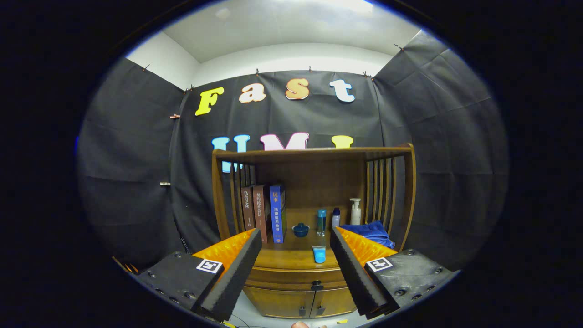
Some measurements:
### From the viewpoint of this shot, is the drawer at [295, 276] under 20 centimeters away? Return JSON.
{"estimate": false}

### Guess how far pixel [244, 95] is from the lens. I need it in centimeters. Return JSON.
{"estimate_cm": 105.3}

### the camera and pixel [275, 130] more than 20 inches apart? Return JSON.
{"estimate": true}

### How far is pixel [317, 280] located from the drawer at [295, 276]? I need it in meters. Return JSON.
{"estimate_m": 0.072}

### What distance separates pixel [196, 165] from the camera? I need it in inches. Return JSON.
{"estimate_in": 39.3}

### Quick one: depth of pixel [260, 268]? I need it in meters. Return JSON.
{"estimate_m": 0.345}

